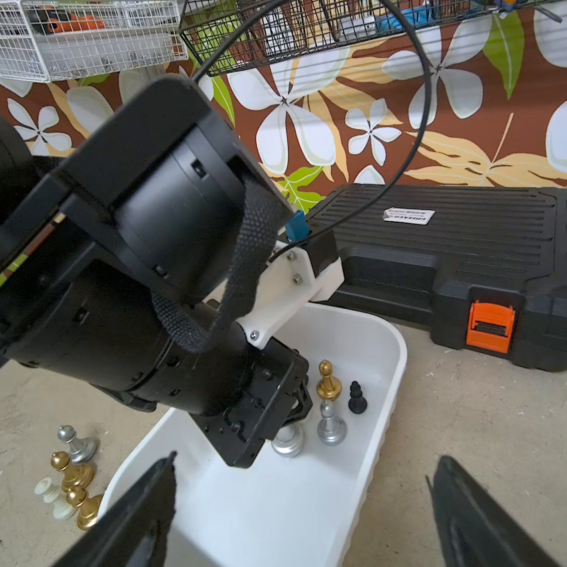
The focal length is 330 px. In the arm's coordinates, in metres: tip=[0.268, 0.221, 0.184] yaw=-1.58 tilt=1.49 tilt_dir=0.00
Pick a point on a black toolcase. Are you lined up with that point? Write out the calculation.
Black toolcase: pixel (483, 275)
Going straight down, the gripper lands: below the image
Offset right in the image ≈ 0.160 m
Offset up in the image ≈ 0.223 m
Image right, in the arm's axes = (cos(yaw), sin(yaw)) = (cos(-1.58), sin(-1.58)) = (-0.009, -1.000)
Image up, in the arm's axes = (-sin(yaw), cos(yaw)) = (1.000, -0.009)
Move = offset right × image right + offset up × image up = 0.160 × (-0.009, -1.000) + 0.223 × (1.000, -0.009) = (0.222, -0.162) m
New position = tip + move = (0.268, 0.221) + (0.222, -0.162) = (0.490, 0.059) m
Length of the move = √(0.222² + (-0.162)²) = 0.275 m
Lined up (within 0.02 m)? 0.275 ≥ 0.02, so no
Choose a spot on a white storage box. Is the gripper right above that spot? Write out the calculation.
White storage box: pixel (267, 519)
Going straight down, the gripper lands: below the image
Offset right in the image ≈ -0.059 m
Offset up in the image ≈ 0.072 m
Image right, in the arm's axes = (cos(yaw), sin(yaw)) = (cos(-1.58), sin(-1.58)) = (-0.009, -1.000)
Image up, in the arm's axes = (-sin(yaw), cos(yaw)) = (1.000, -0.009)
Move = offset right × image right + offset up × image up = -0.059 × (-0.009, -1.000) + 0.072 × (1.000, -0.009) = (0.073, 0.058) m
New position = tip + move = (0.268, 0.221) + (0.073, 0.058) = (0.341, 0.279) m
Length of the move = √(0.073² + 0.058²) = 0.093 m
Lined up (within 0.02 m)? 0.093 ≥ 0.02, so no
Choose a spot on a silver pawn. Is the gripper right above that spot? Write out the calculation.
Silver pawn: pixel (83, 446)
Going straight down, the gripper lands: below the image
Offset right in the image ≈ -0.248 m
Offset up in the image ≈ 0.143 m
Image right, in the arm's axes = (cos(yaw), sin(yaw)) = (cos(-1.58), sin(-1.58)) = (-0.009, -1.000)
Image up, in the arm's axes = (-sin(yaw), cos(yaw)) = (1.000, -0.009)
Move = offset right × image right + offset up × image up = -0.248 × (-0.009, -1.000) + 0.143 × (1.000, -0.009) = (0.145, 0.247) m
New position = tip + move = (0.268, 0.221) + (0.145, 0.247) = (0.413, 0.468) m
Length of the move = √(0.145² + 0.247²) = 0.286 m
Lined up (within 0.02 m)? 0.286 ≥ 0.02, so no
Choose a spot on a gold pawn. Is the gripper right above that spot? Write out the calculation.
Gold pawn: pixel (328, 388)
Going straight down, the gripper lands: below the image
Offset right in the image ≈ -0.003 m
Offset up in the image ≈ 0.172 m
Image right, in the arm's axes = (cos(yaw), sin(yaw)) = (cos(-1.58), sin(-1.58)) = (-0.009, -1.000)
Image up, in the arm's axes = (-sin(yaw), cos(yaw)) = (1.000, -0.009)
Move = offset right × image right + offset up × image up = -0.003 × (-0.009, -1.000) + 0.172 × (1.000, -0.009) = (0.172, 0.001) m
New position = tip + move = (0.268, 0.221) + (0.172, 0.001) = (0.440, 0.222) m
Length of the move = √(0.172² + 0.001²) = 0.172 m
Lined up (within 0.02 m)? 0.172 ≥ 0.02, so no
